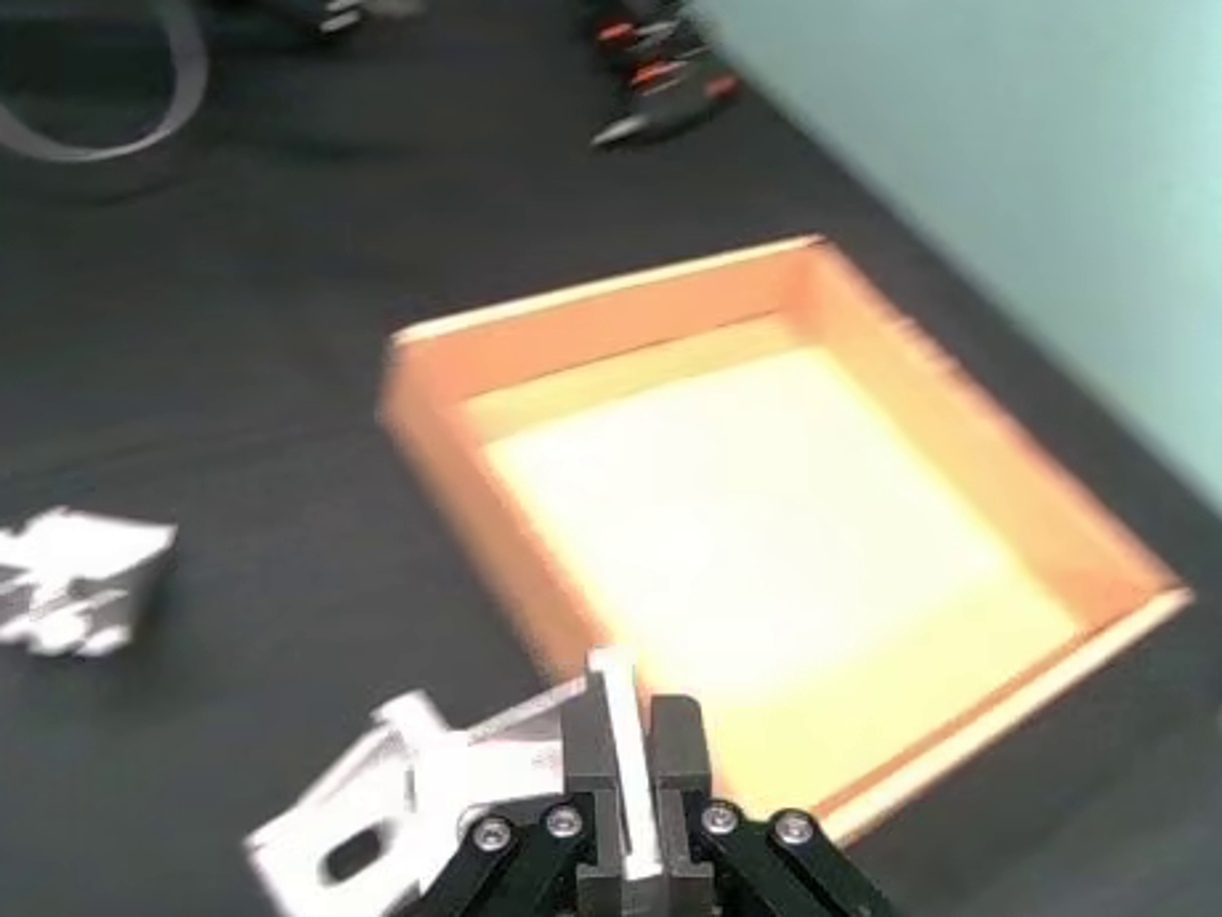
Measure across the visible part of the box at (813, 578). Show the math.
Actual span ≈ 20.2 cm
Opposite edges: (527, 300), (982, 743)
Apparent span = √((982 − 527)² + (743 − 300)²) = 635 px
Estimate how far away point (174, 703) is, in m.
0.281
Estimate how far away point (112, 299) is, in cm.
37.7
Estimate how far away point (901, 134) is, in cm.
89.0
